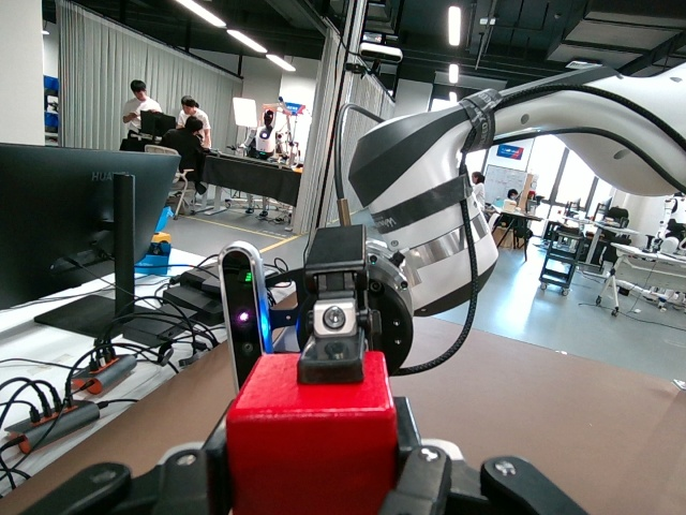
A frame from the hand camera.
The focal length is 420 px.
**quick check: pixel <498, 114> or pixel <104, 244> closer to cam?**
pixel <498, 114>

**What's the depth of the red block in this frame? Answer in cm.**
11.8 centimetres

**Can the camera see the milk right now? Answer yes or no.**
no

